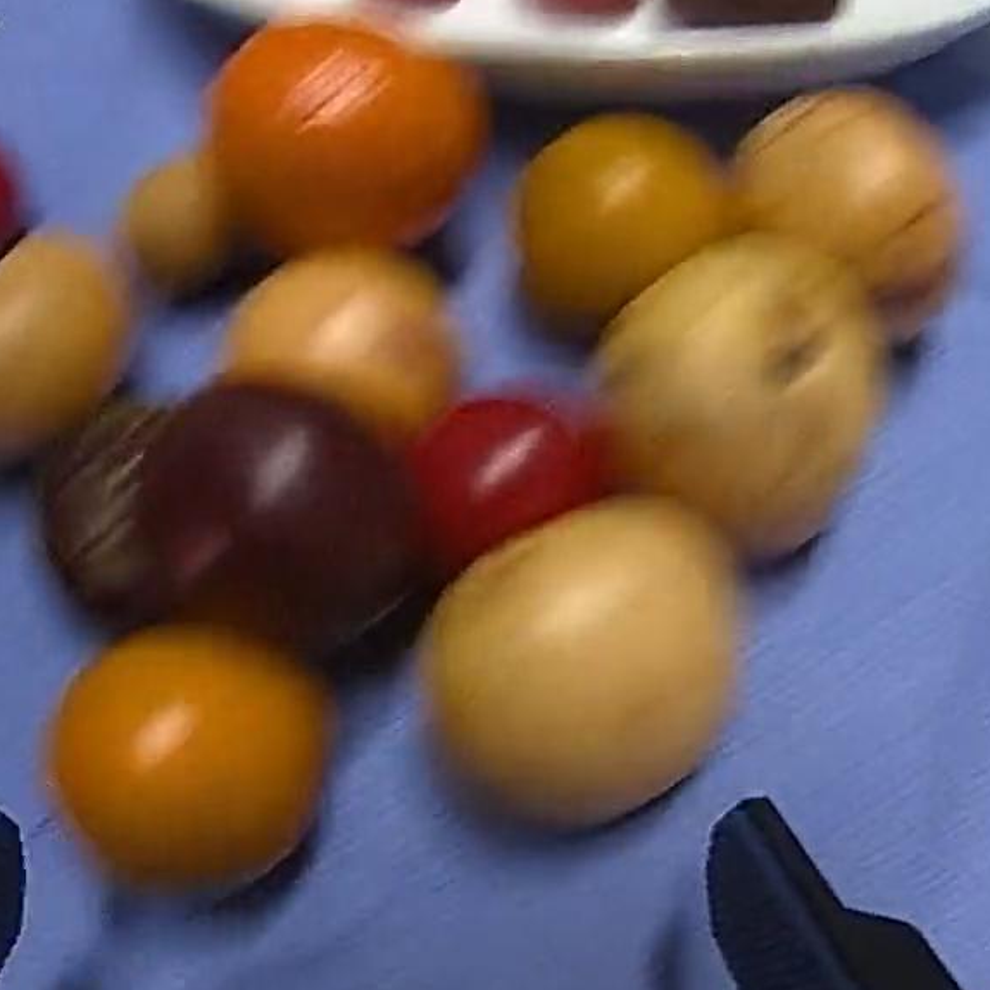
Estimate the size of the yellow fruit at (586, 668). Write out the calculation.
Real span: about 4.6 cm
Endpoints: (433, 745), (740, 592)
Apparent span = sqrt((740 - 433)^2 + (745 - 592)^2) = 343 px
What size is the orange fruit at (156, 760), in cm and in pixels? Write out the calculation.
Real span: about 3.8 cm
Endpoints: (45, 760), (326, 760)
Apparent span = 326 - 45 = 281 px
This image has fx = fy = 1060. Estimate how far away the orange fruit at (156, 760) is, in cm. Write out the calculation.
Distance = focal length * real span / apparent span = 1060 * 3.8 / 281 = 14.3 cm
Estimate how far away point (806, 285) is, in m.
0.145
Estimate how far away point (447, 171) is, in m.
0.172
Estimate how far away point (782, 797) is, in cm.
14.7
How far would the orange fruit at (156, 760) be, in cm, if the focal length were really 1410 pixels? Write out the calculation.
Distance = focal length * real span / apparent span = 1410 * 3.8 / 281 = 19.1 cm
